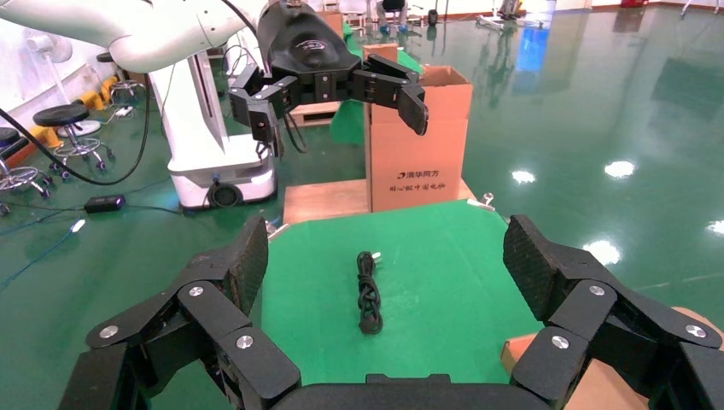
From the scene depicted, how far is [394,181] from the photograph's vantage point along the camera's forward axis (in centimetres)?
163.5

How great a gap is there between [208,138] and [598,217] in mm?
2070

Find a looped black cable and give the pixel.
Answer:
[369, 294]

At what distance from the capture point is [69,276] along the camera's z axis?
178.2 cm

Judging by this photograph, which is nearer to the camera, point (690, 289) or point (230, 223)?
point (690, 289)

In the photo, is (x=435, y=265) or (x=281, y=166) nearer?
(x=435, y=265)

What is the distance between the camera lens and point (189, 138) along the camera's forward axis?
2.081m

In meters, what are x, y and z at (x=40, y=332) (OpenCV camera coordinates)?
(-1.321, 0.504, 1.504)

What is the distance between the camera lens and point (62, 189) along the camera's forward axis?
2475 millimetres

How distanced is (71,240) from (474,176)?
2.242 meters

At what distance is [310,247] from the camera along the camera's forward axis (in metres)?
0.884

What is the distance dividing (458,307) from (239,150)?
183.0 cm

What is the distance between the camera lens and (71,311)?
1.595m

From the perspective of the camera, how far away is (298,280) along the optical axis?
2.606ft

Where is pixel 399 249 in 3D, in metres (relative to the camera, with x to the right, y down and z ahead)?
(0.083, 0.095, 0.872)

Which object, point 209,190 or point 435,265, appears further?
point 209,190

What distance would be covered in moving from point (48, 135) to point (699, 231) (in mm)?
4366

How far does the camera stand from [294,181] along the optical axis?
2.374 m
